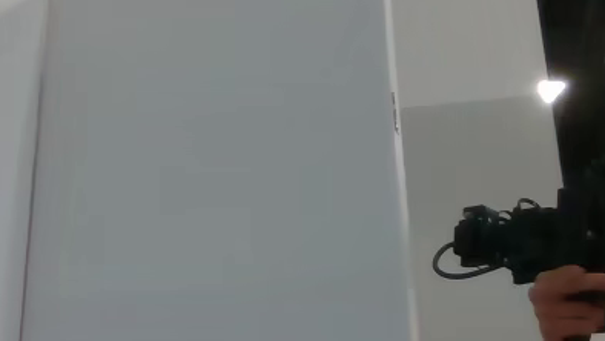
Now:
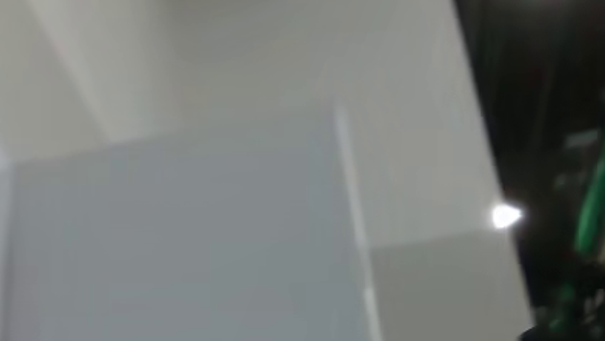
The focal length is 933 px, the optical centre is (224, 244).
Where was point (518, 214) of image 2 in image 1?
[563, 88]
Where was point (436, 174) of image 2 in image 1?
[481, 36]
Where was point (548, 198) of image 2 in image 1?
[597, 73]
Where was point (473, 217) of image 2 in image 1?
[518, 86]
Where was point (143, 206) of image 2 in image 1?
[178, 39]
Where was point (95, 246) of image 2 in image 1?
[129, 76]
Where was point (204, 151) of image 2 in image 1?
out of view
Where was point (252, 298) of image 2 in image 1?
[281, 136]
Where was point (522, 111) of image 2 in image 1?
out of view
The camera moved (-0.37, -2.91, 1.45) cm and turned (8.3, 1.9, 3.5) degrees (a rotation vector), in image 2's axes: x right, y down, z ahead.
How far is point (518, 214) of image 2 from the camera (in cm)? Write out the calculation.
Match in image 1: (563, 88)
Lens distortion: small
Without the rotation = (563, 88) rotated by (-8.3, -1.9, -3.5) degrees = (518, 207)
Parallax in y = 207 - 214 = -7 px, too small to triangulate
Depth by eye ≈ 523.9 cm
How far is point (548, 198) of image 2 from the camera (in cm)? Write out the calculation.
Match in image 1: (597, 73)
Lens distortion: small
Without the rotation = (597, 73) rotated by (-8.3, -1.9, -3.5) degrees = (549, 190)
Parallax in y = 190 - 198 = -8 px, too small to triangulate
Depth by eye ≈ 522.9 cm
